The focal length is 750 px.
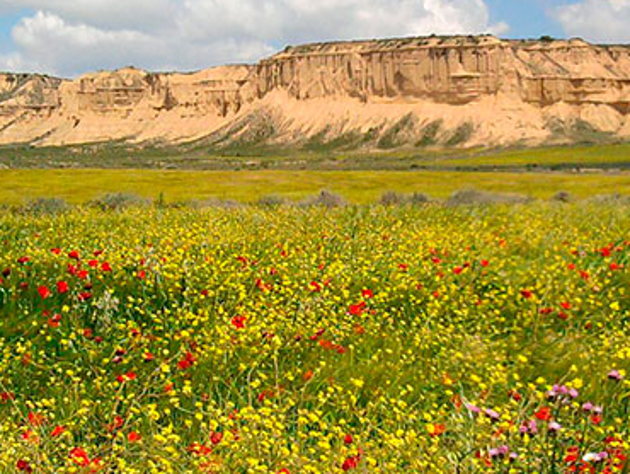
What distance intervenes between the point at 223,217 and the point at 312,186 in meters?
35.3

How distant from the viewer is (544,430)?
10.6 ft

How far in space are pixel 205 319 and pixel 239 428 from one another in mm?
1917

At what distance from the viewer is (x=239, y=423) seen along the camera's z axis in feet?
13.5

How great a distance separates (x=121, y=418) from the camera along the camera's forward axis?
14.1 feet

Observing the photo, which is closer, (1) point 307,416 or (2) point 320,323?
(1) point 307,416

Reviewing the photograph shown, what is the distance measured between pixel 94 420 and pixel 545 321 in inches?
157

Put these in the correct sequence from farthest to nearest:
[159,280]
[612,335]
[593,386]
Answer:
[159,280]
[612,335]
[593,386]

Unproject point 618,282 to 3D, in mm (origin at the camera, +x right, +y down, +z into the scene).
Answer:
(3354, 499, 8084)

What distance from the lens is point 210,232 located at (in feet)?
34.0

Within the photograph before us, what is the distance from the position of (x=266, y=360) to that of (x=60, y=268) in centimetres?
331

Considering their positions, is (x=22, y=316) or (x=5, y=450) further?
(x=22, y=316)

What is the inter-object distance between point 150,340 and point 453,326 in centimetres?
243

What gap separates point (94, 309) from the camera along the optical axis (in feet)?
21.7

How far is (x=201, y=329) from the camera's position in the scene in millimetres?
5874

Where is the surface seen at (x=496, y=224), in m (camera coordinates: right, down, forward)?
(3.07, -0.21, 12.54)

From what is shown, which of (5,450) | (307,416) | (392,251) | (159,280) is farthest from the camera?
(392,251)

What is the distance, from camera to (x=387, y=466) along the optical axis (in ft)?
10.8

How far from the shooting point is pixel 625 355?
204 inches

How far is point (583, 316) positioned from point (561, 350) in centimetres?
123

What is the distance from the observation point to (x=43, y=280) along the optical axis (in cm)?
752

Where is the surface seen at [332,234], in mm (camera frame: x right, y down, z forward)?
(254, -29, 10406)
